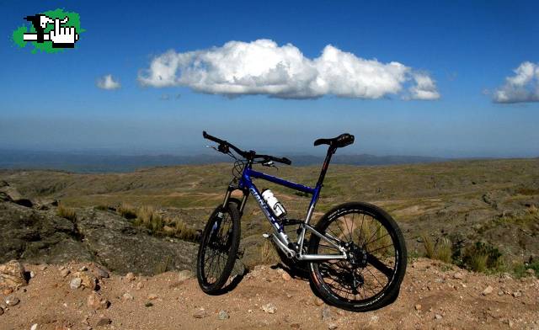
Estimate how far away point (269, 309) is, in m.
5.94
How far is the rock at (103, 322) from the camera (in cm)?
563.7
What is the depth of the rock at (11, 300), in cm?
608.6
